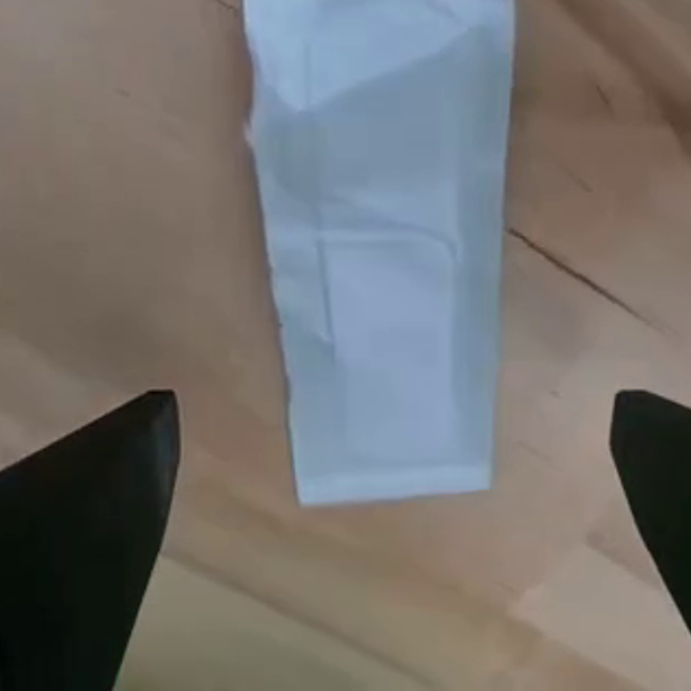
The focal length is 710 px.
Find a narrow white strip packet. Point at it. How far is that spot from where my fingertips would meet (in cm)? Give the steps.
Where the fingertips would meet: at (406, 427), depth ≈ 11.0 cm
Narrow white strip packet: at (381, 42), depth ≈ 8.7 cm
Forward = object depth − fingertip depth = 8.7 − 11.0 = -2.3 cm
Right of the fingertips ≈ -0.5 cm
Down from the fingertips ≈ -5.1 cm
Straight-line distance = √(forward² + right² + down²) = √((-2.3)² + (-0.5)² + (-5.1)²) = 5.6 cm
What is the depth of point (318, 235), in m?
0.099
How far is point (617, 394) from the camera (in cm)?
11.3
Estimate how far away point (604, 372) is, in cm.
11.2
